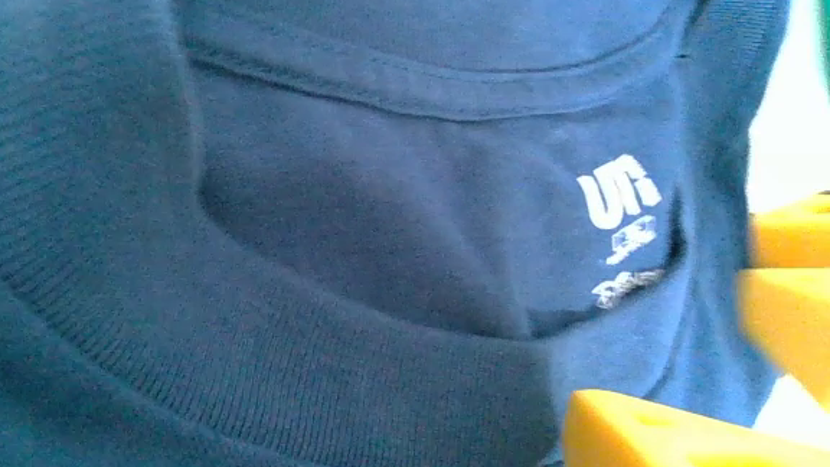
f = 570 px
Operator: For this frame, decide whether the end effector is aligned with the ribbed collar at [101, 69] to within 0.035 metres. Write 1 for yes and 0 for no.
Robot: 0
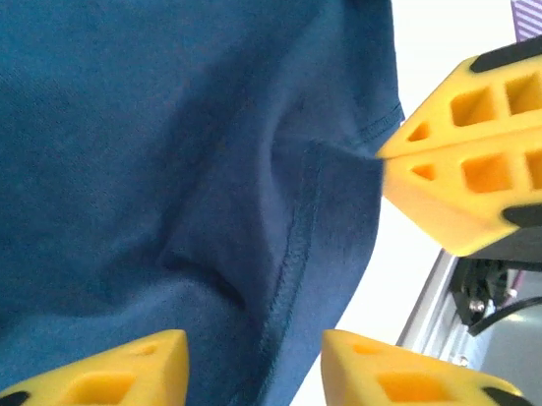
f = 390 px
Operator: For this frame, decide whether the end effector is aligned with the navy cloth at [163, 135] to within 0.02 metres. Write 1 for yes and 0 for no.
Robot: 0
